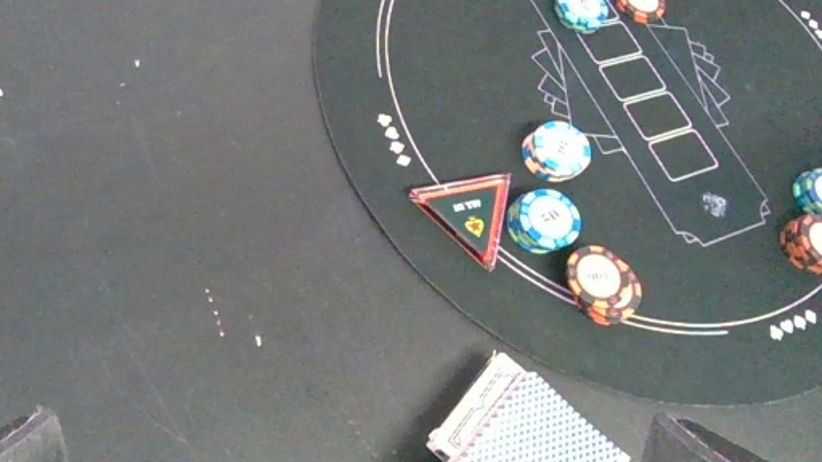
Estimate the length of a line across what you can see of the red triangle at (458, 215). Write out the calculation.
Actual span: about 5.1 cm
Opposite edges: (422, 209), (501, 222)
Apparent span = sqrt((501 - 422)^2 + (222 - 209)^2) = 80 px
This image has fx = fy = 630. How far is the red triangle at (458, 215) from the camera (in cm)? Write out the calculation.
Depth = focal length * actual span / apparent span = 630 * 5.1 / 80 = 40.2 cm
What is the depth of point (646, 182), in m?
0.438
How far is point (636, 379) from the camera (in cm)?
37.6
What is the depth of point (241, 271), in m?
0.368
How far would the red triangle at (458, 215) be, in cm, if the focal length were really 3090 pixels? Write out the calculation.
Depth = focal length * actual span / apparent span = 3090 * 5.1 / 80 = 197.0 cm
